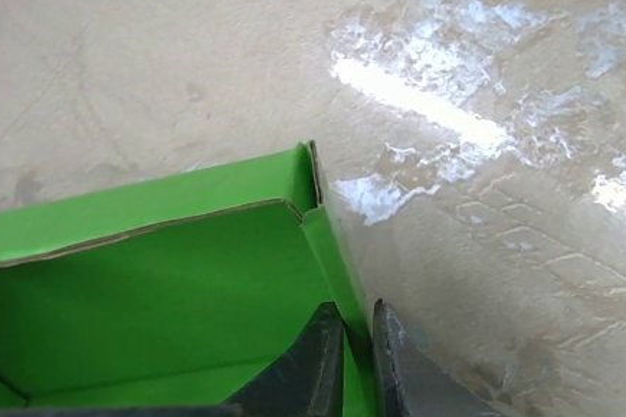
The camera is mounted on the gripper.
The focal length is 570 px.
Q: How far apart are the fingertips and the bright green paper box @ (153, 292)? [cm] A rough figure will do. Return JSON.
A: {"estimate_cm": 6}
